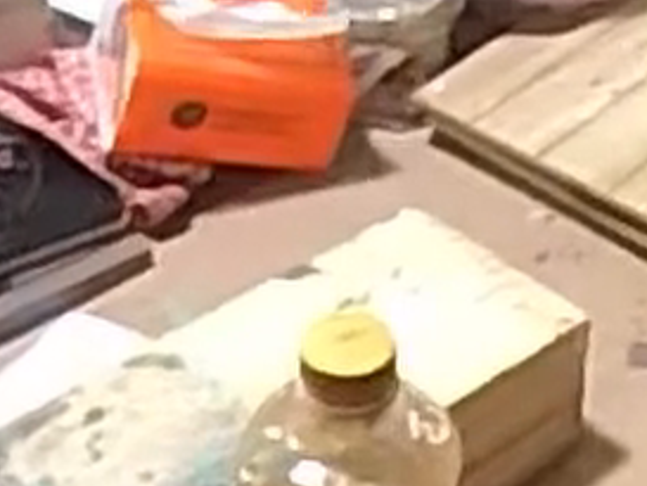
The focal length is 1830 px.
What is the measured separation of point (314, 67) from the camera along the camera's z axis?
96.9cm

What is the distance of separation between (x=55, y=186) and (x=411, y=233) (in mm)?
228

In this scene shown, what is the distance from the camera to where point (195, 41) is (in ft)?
3.102

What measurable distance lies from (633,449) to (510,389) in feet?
0.299

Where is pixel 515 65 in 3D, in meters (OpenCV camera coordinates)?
(0.109, -0.100, 1.028)

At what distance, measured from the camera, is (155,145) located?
0.962 meters

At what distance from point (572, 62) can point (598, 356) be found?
21.6 centimetres

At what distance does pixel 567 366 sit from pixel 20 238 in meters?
0.294

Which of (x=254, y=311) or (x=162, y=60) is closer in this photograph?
(x=254, y=311)

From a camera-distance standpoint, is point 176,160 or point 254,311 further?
point 176,160

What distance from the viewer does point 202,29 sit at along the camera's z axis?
0.944 metres

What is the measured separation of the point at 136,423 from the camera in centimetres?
72.5

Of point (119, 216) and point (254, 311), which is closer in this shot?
point (254, 311)

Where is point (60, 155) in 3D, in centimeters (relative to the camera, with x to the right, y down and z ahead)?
(-14.2, -4.7, 98.7)

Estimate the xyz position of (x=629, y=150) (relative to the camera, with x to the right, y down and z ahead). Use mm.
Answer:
(164, -50, 978)

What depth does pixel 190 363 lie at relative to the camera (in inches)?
29.66

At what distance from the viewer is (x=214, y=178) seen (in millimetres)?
979

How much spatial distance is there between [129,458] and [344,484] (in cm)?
16.2

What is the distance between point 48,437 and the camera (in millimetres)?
721

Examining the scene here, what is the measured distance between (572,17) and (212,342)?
1.280ft

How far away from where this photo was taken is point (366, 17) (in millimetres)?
997
